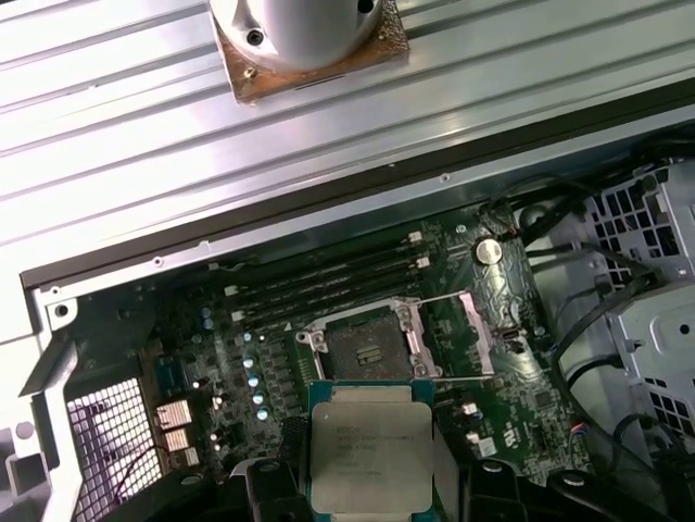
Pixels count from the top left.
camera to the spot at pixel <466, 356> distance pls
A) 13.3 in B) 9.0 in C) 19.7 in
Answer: A) 13.3 in
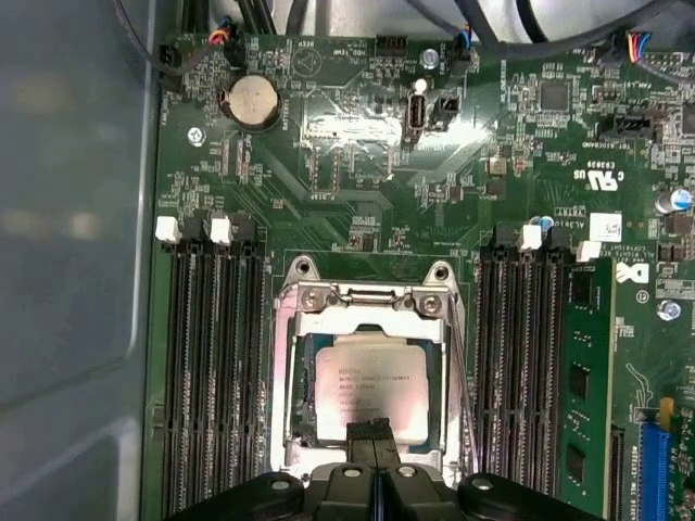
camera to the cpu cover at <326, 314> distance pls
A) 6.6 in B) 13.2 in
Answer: A) 6.6 in
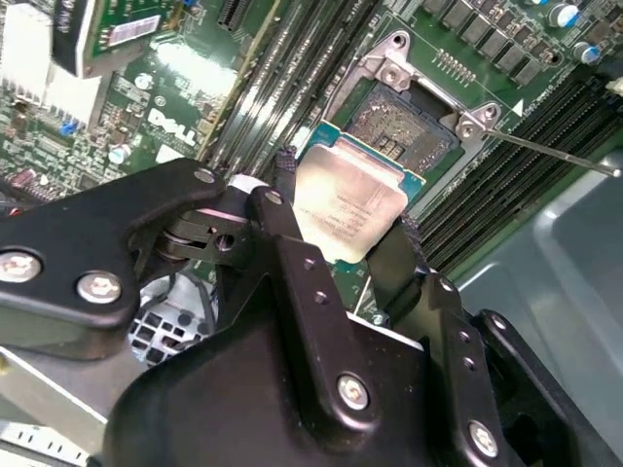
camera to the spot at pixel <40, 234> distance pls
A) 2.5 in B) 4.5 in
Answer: A) 2.5 in
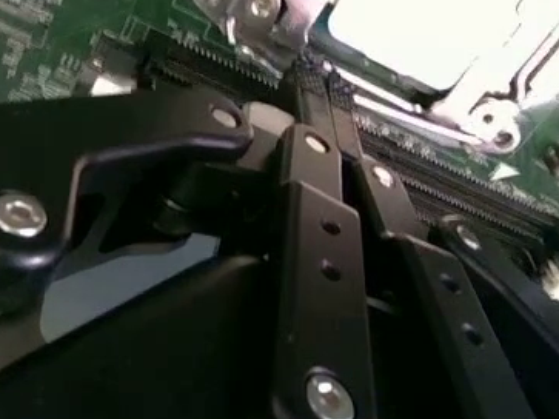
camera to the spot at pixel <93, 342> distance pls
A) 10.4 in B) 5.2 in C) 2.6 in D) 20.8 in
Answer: C) 2.6 in
